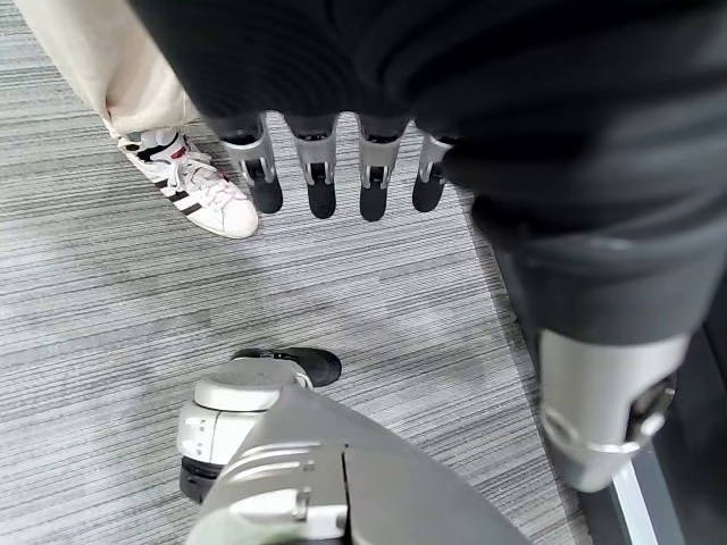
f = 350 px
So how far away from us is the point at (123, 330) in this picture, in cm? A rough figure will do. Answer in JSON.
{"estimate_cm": 55}
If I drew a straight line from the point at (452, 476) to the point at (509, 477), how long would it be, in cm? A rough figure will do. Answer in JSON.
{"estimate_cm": 67}
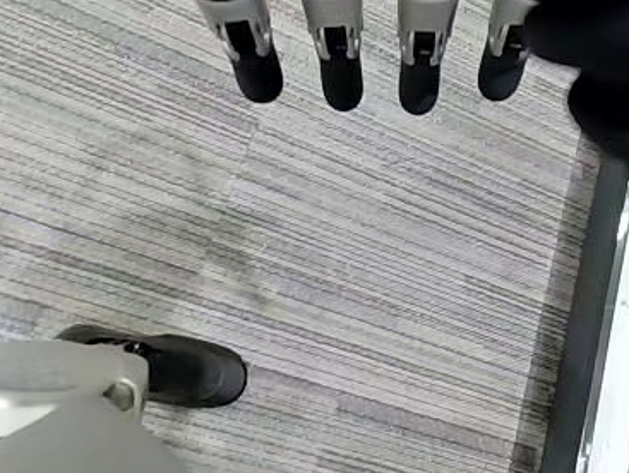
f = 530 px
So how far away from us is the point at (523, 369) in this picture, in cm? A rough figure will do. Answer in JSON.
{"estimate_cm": 65}
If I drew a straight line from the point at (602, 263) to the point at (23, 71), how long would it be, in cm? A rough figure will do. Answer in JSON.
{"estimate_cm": 67}
